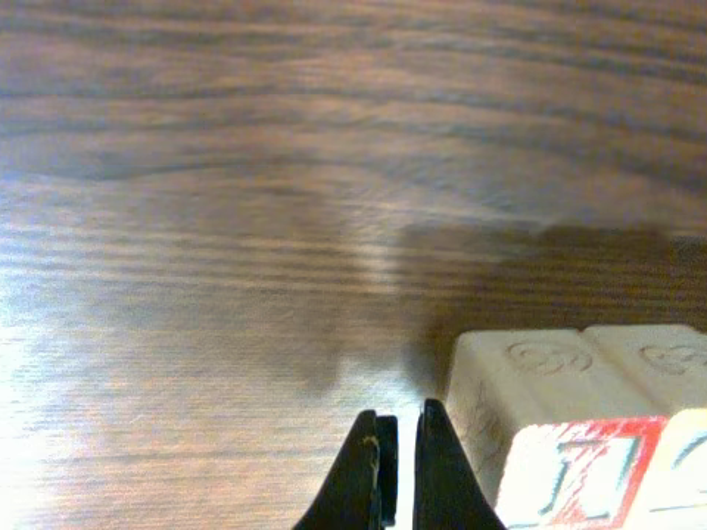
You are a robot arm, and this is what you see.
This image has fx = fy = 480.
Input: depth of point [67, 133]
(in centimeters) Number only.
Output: 8.0
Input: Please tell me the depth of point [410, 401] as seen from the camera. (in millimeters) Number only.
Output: 111
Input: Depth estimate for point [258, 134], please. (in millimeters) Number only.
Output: 84
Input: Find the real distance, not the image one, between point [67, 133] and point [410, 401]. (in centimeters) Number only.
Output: 8.5
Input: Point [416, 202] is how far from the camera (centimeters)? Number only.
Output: 9.2
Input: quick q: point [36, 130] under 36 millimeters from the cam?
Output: No
